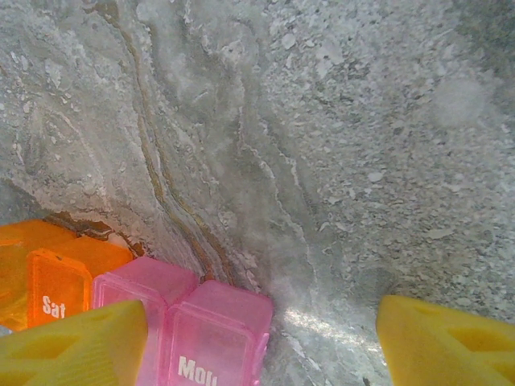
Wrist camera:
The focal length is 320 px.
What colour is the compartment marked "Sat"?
Orange
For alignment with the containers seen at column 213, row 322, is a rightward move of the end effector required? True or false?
False.
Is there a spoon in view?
No, there is no spoon in view.
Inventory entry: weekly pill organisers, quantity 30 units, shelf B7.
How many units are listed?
The entry lists 30 units.
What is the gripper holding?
Nothing visible between its fingers
